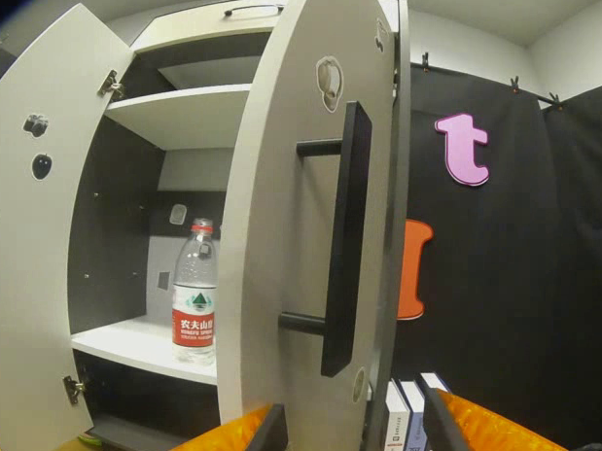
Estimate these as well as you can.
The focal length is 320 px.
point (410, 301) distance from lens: 710 mm
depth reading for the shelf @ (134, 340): 413 mm
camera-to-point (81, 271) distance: 409 mm
